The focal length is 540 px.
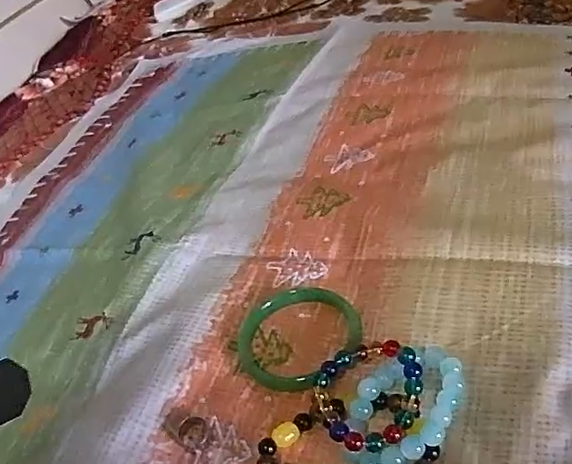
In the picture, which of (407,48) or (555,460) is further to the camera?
(407,48)

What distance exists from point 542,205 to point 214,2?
2.656 feet

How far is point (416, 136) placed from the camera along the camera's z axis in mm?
448

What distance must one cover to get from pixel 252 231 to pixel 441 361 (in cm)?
19.1

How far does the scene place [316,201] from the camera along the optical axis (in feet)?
1.358

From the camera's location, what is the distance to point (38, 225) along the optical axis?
54.1 centimetres

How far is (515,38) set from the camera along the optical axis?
0.571 metres

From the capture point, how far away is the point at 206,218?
441 millimetres

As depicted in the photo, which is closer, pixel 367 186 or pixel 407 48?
pixel 367 186

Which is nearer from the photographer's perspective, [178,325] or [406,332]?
[406,332]

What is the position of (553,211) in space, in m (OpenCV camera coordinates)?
(0.175, -0.020, 0.329)

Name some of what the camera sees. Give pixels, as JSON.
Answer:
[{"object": "green bangle", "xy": [300, 348]}, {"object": "small ring", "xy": [192, 431]}]

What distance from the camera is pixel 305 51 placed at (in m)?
0.670

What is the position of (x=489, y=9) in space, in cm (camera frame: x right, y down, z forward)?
(25.7, -32.1, 66.2)

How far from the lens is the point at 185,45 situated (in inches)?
33.40

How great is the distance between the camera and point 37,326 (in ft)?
1.327

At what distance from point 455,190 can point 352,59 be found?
11.61 inches

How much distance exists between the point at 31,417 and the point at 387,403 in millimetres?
245
